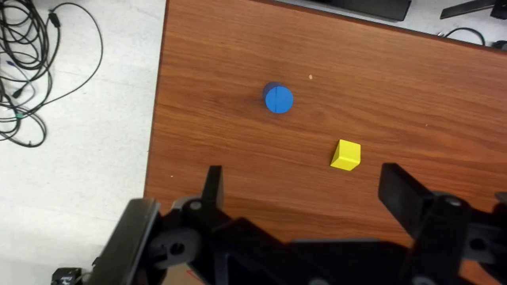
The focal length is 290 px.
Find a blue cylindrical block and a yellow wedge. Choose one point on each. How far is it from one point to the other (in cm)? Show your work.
Blue cylindrical block: pixel (279, 98), depth ~ 31.6 cm
Yellow wedge: pixel (347, 154), depth ~ 38.7 cm
Offset in the image plane ~ 11.7 cm
Depth offset = 38.7 - 31.6 = 7.1 cm
Distance = sqrt(offset in the image plane**2 + depth offset**2) = sqrt(11.7**2 + 7.1**2) = 13.7 cm
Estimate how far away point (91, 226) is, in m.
1.419
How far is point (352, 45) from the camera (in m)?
0.362
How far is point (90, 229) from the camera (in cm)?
142.5
